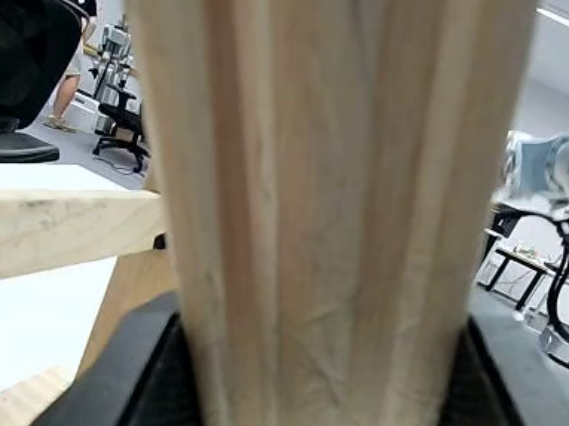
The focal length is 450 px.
From where this photo was taken, how far away is the surface at (269,260) in inches?
2.5
How far away from the viewer does the surface at (247,242) sit in inches?
2.5
Which of these is closer to the viewer: the surface at (24,377) or the surface at (250,359)?
surface at (250,359)
What's the front-to-back distance from the surface at (526,413) to the surface at (15,211), relative to the camera in inches?
3.7
Straight-line distance, the surface at (15,211) to the surface at (321,303) in inches?
4.9
